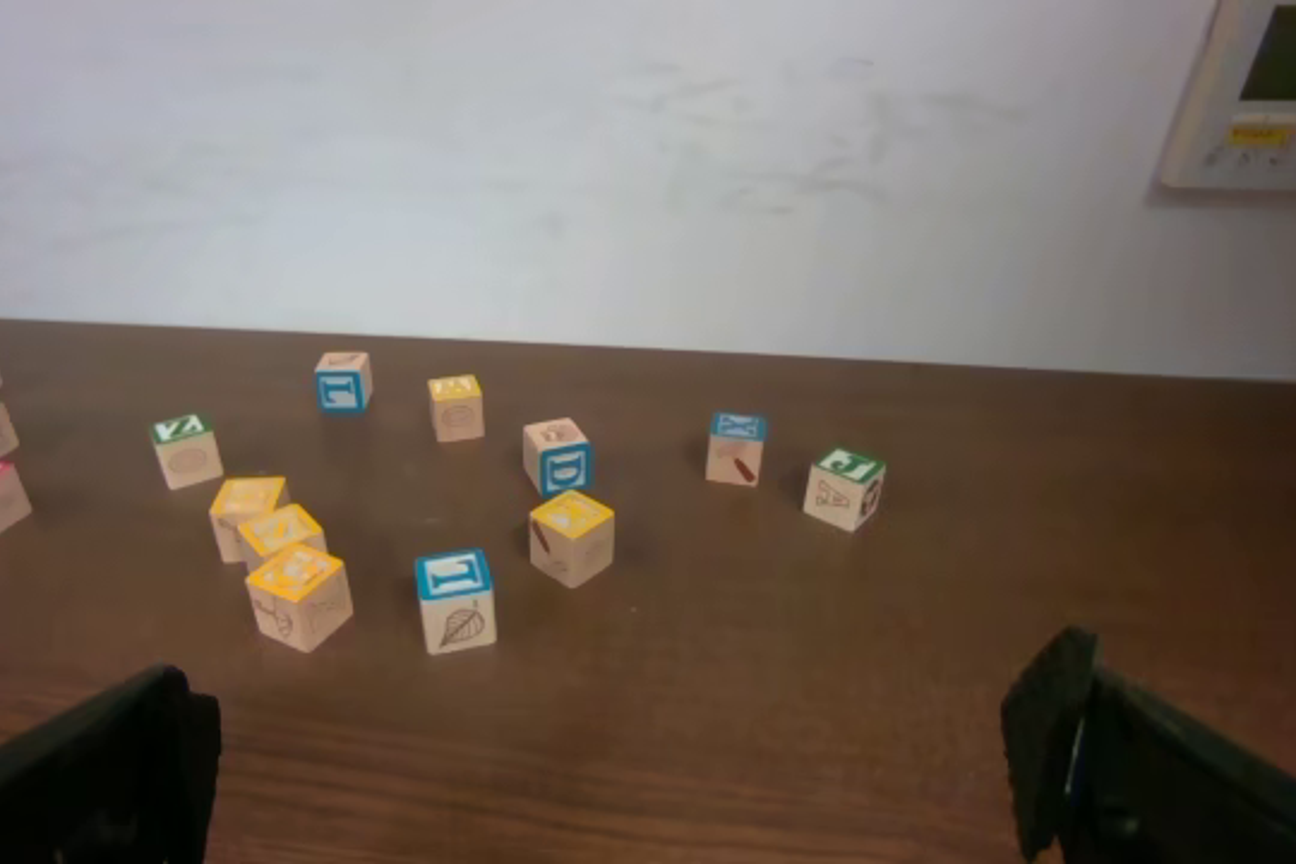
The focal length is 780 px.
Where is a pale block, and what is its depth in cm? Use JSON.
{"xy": [454, 586], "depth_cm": 32.5}
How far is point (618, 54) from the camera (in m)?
0.523
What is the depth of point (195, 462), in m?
0.447
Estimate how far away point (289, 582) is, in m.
0.329
